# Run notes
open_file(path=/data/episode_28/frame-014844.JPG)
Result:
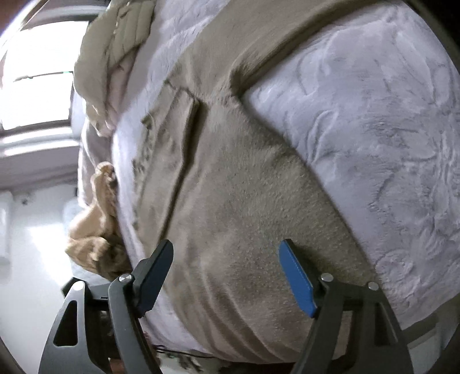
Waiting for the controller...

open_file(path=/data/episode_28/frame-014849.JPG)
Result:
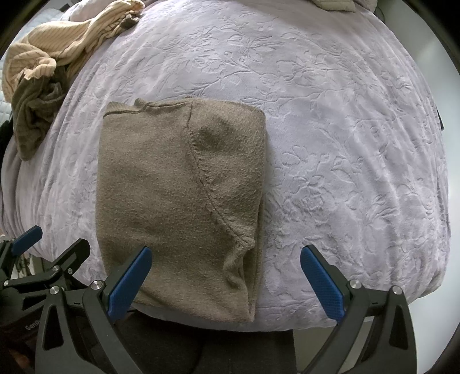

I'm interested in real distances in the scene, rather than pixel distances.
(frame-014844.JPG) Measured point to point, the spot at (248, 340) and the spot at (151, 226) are 27.8 cm apart.
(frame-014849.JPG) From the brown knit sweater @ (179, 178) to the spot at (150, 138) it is 7.7 cm.
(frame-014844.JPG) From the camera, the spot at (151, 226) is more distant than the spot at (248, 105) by 20.6 cm.
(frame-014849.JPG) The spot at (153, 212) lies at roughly 18.9 cm from the camera.
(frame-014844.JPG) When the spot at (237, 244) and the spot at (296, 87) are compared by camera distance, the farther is the spot at (237, 244).
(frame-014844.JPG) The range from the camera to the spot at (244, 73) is 12.6 cm.
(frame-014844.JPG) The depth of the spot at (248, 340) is 16.5 cm.
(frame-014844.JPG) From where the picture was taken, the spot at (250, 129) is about 13.3 cm away.
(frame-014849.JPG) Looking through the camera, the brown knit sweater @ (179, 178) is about 19.0 cm away.
